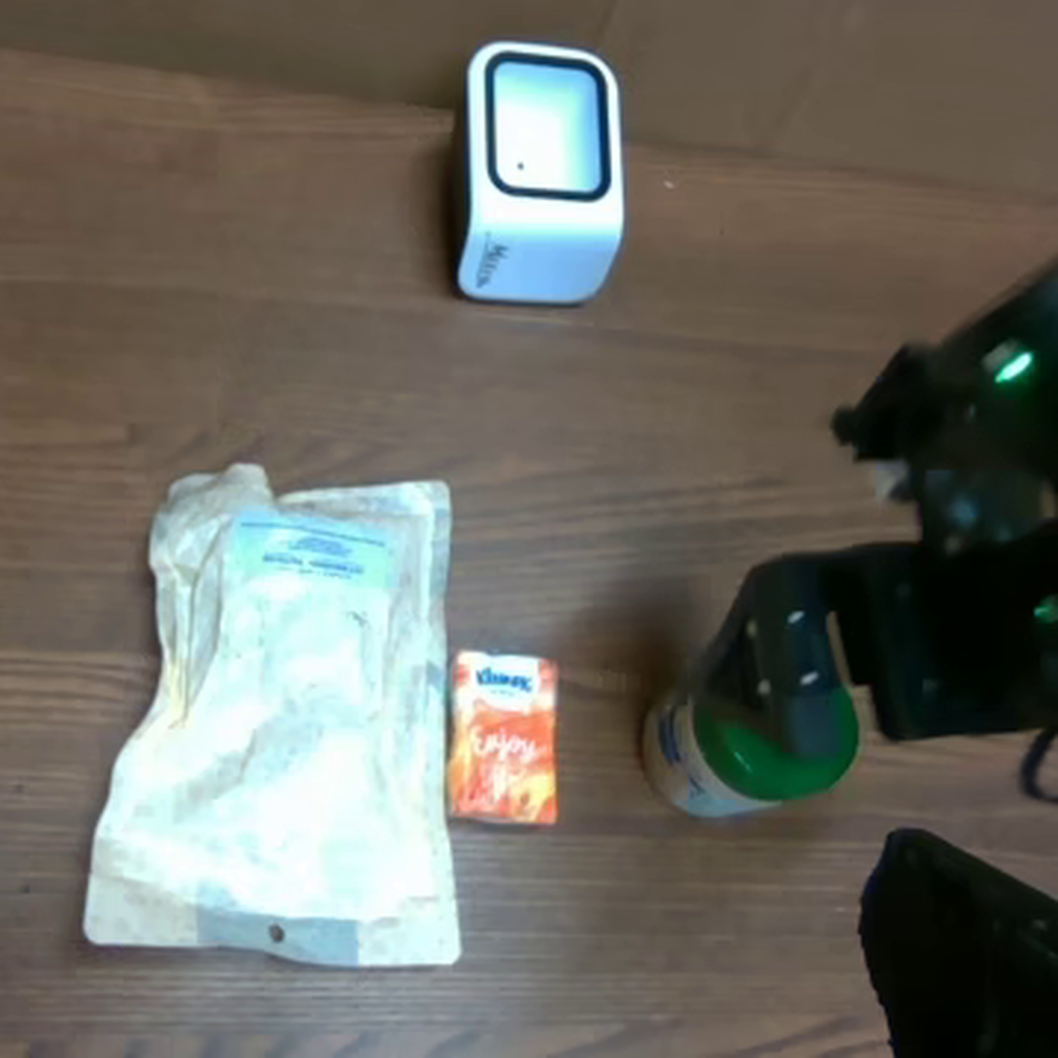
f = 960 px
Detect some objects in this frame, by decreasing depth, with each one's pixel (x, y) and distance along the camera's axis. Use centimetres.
1. orange tissue packet: [501, 768], 43.1 cm
2. clear plastic bag: [280, 792], 40.9 cm

